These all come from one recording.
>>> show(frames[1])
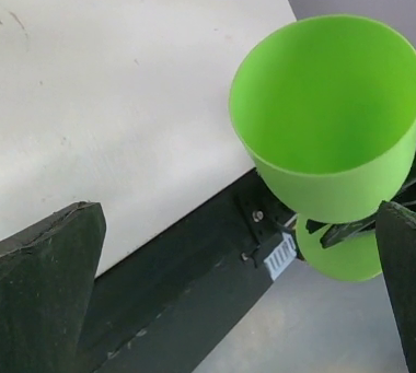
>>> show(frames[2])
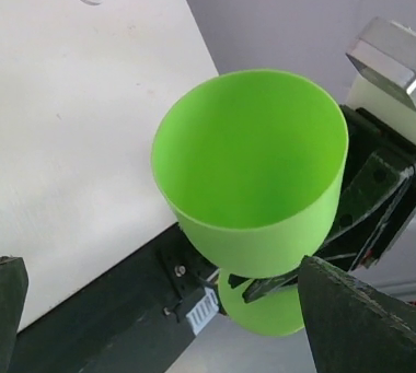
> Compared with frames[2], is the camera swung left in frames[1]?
yes
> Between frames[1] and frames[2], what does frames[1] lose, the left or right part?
right
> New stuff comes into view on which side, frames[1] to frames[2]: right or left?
right
